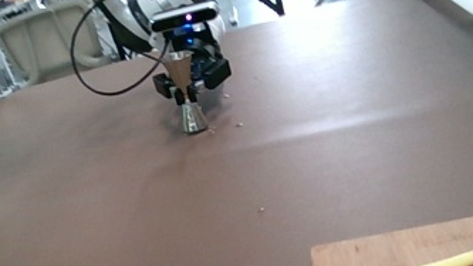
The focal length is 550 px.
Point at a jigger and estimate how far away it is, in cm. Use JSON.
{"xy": [178, 61], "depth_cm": 82.2}
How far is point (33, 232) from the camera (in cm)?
71.9
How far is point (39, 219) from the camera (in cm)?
75.1
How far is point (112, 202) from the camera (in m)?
0.727
